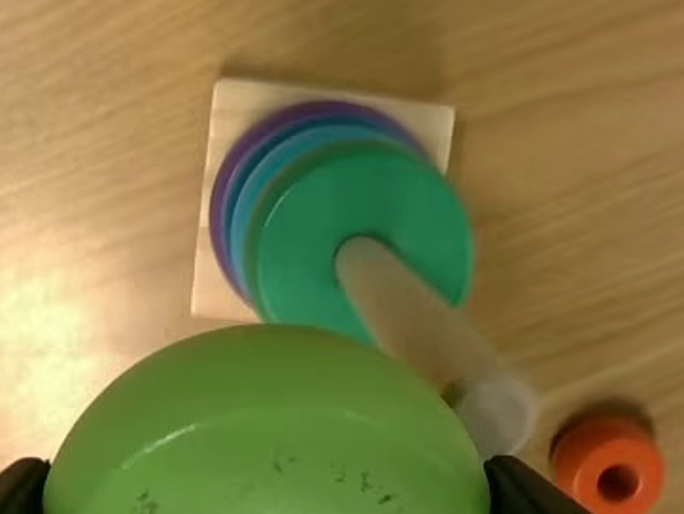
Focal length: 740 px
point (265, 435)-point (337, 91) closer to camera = point (265, 435)
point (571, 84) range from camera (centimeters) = 29
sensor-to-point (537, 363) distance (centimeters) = 31
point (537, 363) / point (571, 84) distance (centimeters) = 11
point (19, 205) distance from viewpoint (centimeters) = 26
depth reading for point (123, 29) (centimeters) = 25
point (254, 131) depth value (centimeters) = 24
